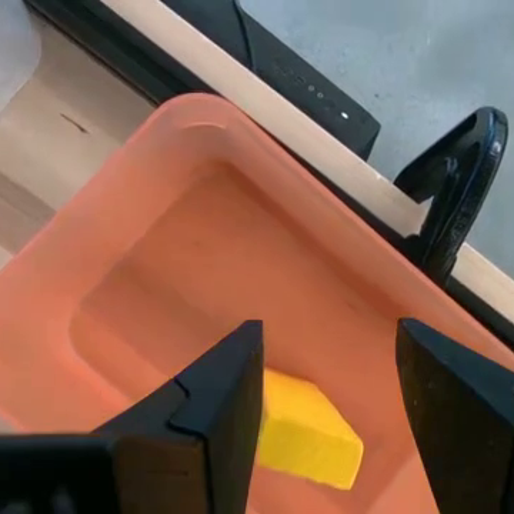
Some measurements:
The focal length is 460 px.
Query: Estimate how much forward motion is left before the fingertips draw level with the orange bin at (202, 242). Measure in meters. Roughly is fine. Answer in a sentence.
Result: The remaining forward travel before the fingers are even with the orange bin at (202, 242) is 0.12 m.
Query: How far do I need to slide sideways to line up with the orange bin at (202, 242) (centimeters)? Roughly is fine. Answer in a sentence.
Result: The arm's lateral step to align the jaws with the orange bin at (202, 242) is 5 cm left.
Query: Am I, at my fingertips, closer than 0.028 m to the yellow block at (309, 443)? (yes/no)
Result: no
